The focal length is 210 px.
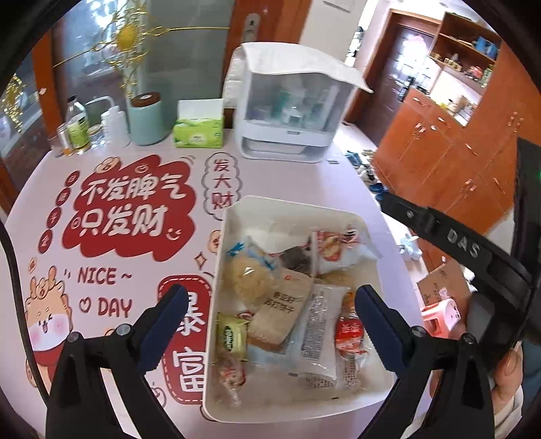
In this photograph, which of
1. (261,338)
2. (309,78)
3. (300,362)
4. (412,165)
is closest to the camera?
(300,362)

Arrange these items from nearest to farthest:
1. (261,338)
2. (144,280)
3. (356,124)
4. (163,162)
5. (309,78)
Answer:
(261,338)
(144,280)
(309,78)
(163,162)
(356,124)

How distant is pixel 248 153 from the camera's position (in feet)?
1.64

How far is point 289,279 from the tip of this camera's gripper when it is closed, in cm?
17.4

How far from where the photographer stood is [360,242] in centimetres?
31.2

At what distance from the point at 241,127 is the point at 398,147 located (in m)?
1.83

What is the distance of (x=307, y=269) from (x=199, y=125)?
43.0 centimetres

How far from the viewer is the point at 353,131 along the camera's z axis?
254.8 cm

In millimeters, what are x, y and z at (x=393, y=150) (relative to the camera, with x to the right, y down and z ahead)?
(1217, -768, 1662)

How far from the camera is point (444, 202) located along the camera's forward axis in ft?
3.95

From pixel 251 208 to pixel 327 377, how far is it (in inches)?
11.09

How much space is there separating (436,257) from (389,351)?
1815mm

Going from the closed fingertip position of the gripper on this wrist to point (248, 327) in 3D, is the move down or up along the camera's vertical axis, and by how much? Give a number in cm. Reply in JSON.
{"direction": "down", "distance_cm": 9.8}

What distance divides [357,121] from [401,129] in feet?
4.65

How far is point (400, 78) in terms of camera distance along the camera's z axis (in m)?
1.73

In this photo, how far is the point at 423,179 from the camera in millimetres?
1386

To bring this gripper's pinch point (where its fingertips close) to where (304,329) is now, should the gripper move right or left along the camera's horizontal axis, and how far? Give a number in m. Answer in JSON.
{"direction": "right", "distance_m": 0.047}

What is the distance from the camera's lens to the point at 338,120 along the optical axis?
0.45 meters

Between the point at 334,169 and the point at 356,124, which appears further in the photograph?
the point at 356,124

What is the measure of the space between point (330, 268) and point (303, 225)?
95mm

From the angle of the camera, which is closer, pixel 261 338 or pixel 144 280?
pixel 261 338

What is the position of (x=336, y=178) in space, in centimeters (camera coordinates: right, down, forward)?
(18.9, -14.2, 54.7)

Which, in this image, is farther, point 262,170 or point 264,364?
point 262,170

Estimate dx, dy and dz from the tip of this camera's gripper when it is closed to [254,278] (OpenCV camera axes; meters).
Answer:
(-0.020, 0.034, 0.154)

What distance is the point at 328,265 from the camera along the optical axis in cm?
32.1

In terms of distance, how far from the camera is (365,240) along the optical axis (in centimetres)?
31.8

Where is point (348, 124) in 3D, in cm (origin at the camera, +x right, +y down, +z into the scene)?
(118.9, -157.0, 267.5)
